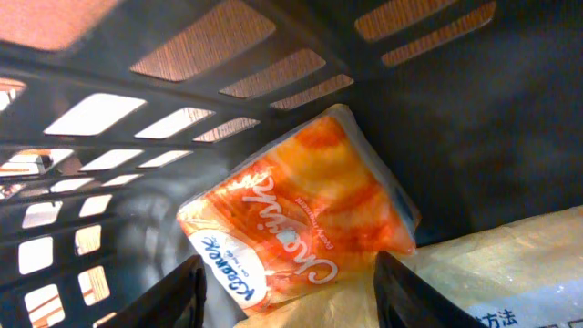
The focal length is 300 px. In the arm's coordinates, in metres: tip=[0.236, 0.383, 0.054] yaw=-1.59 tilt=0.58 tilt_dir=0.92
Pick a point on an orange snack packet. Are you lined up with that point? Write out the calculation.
Orange snack packet: at (310, 219)
Going straight down, the gripper lands at: (292, 266)
Gap right in the picture: about 0.006 m
Gap up in the picture: about 0.017 m
Picture right, in the arm's axes = (cos(yaw), sin(yaw)) = (cos(-1.59), sin(-1.59)) = (-0.019, -1.000)
Picture up, in the arm's axes = (-sin(yaw), cos(yaw)) = (1.000, -0.019)
Move = gap right * picture right + gap up * picture up = 0.006 * (-0.019, -1.000) + 0.017 * (1.000, -0.019) = (0.017, -0.006) m
Target = tip + move = (0.236, 0.383) + (0.017, -0.006) = (0.253, 0.377) m
Length of the move = sqrt(0.017^2 + (-0.006)^2) = 0.018 m
Lined up (within 0.02 m)? 0.018 < 0.02, so yes
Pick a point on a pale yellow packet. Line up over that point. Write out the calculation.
Pale yellow packet: at (510, 264)
Going straight down, the gripper lands at: (292, 266)
Gap right in the picture: about 0.059 m
Gap up in the picture: about 0.012 m
Picture right, in the arm's axes = (cos(yaw), sin(yaw)) = (cos(-1.59), sin(-1.59)) = (-0.019, -1.000)
Picture up, in the arm's axes = (-sin(yaw), cos(yaw)) = (1.000, -0.019)
Move = gap right * picture right + gap up * picture up = 0.059 * (-0.019, -1.000) + 0.012 * (1.000, -0.019) = (0.011, -0.059) m
Target = tip + move = (0.236, 0.383) + (0.011, -0.059) = (0.247, 0.324) m
Length of the move = sqrt(0.011^2 + (-0.059)^2) = 0.060 m
Lined up already (within 0.02 m)? 0.060 >= 0.02, so no
